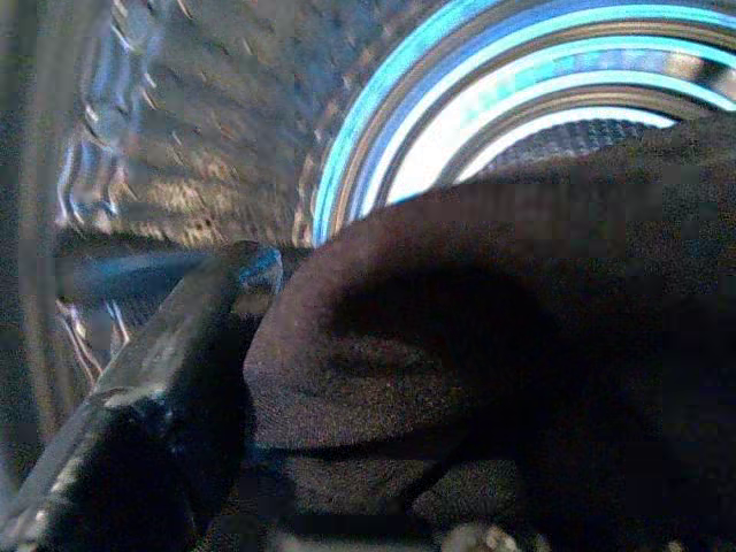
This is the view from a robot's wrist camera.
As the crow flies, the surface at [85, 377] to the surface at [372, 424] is 27cm.
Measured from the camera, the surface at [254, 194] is 48cm away.
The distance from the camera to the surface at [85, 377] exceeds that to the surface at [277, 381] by 21cm.
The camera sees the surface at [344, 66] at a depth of 48cm.
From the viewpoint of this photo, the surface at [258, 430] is 7cm away.
